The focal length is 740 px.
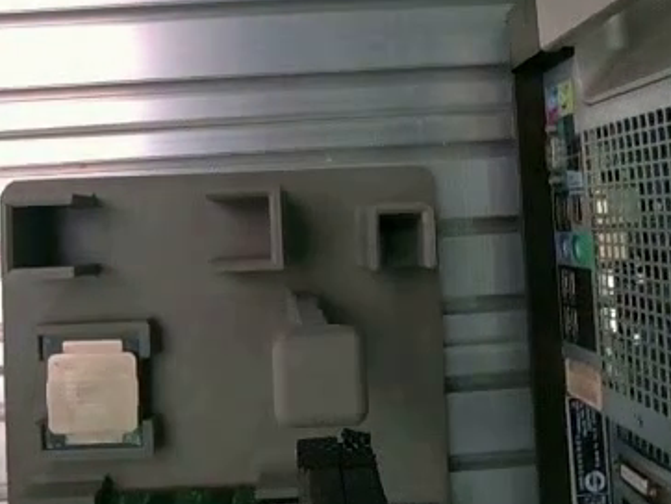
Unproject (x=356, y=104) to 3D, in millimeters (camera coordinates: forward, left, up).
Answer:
(376, -11, 76)

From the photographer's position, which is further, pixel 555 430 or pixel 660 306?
pixel 555 430

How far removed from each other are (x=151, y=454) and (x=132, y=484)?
0.024 metres

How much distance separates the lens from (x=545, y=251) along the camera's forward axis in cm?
36.9

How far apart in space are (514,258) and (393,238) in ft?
0.224

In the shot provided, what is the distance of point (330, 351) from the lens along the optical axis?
23.3cm

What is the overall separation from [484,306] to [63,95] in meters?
0.242

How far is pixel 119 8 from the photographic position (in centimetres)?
36.4

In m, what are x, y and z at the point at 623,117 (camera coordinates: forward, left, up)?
(0.289, -0.112, 0.053)

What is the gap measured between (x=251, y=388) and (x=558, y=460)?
0.509 feet

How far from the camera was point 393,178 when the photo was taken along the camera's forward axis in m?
0.374

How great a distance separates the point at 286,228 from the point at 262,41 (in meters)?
0.097

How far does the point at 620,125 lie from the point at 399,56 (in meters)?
0.125

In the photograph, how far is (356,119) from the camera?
14.84 inches

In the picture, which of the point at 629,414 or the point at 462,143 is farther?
the point at 462,143

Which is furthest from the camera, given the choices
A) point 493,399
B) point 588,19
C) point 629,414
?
point 493,399

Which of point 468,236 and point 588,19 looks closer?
point 588,19

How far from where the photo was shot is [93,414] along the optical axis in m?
0.351

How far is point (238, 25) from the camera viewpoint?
369mm

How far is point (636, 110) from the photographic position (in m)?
0.277

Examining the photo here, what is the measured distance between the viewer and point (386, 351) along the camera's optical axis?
0.376m

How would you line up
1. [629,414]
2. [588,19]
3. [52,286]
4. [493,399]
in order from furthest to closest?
[493,399]
[52,286]
[629,414]
[588,19]

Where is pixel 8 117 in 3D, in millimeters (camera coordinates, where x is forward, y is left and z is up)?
(363, 168, 69)
